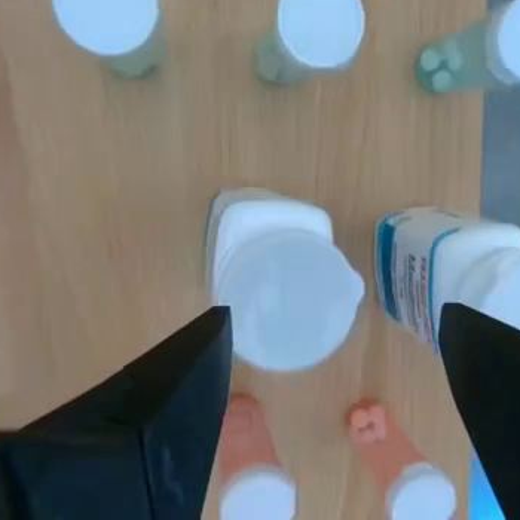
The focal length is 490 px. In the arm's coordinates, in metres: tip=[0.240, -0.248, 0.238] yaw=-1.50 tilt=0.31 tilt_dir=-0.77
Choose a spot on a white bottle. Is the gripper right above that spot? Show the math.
White bottle: pixel (278, 288)
Spot straight below the gripper: (317, 316)
Gap right in the image: about -0.010 m
Gap up in the image: about 0.008 m
Image right, in the arm's axes = (cos(yaw), sin(yaw)) = (cos(-1.50), sin(-1.50)) = (0.071, -0.997)
Image up, in the arm's axes = (-sin(yaw), cos(yaw)) = (0.997, 0.071)
Move = gap right * image right + gap up * image up = -0.010 * (0.071, -0.997) + 0.008 * (0.997, 0.071) = (0.007, 0.011) m
Goal = tip + move = (0.240, -0.248) + (0.007, 0.011) = (0.247, -0.237) m
Distance to move = sqrt(0.007^2 + 0.011^2) = 0.013 m
Lined up (within 0.02 m)? 0.013 < 0.02, so yes
